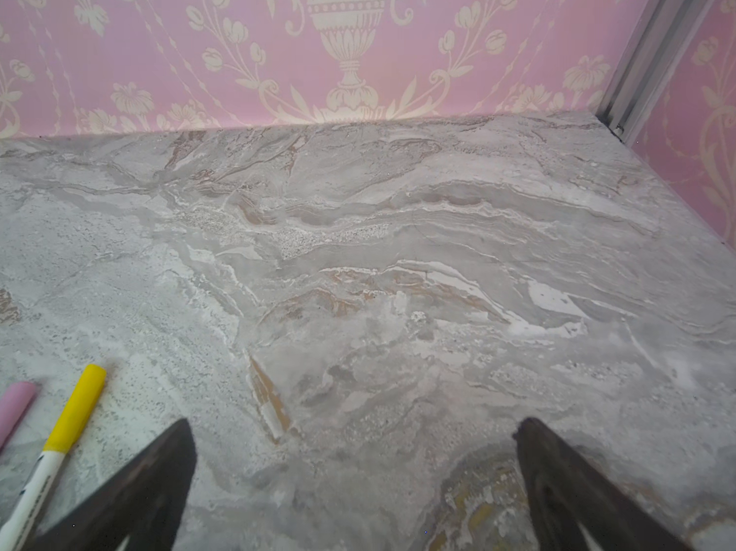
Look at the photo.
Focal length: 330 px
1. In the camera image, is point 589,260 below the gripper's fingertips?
No.
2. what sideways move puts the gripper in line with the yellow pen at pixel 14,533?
14.6 centimeters left.
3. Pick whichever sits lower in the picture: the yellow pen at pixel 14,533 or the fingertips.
The yellow pen at pixel 14,533.
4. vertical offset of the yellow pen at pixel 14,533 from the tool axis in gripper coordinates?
8.0 centimeters down.
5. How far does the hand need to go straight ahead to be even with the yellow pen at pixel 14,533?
About 1.6 centimeters.
